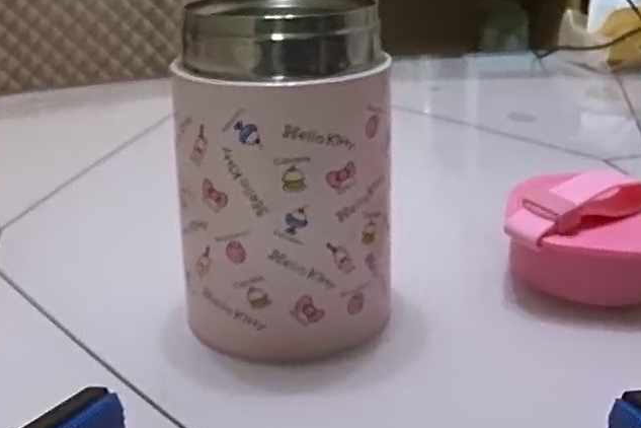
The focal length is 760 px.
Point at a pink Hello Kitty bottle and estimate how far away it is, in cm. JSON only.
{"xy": [284, 192], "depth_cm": 26.7}
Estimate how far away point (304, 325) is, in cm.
28.7
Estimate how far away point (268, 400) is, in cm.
27.3
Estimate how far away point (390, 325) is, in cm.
32.0
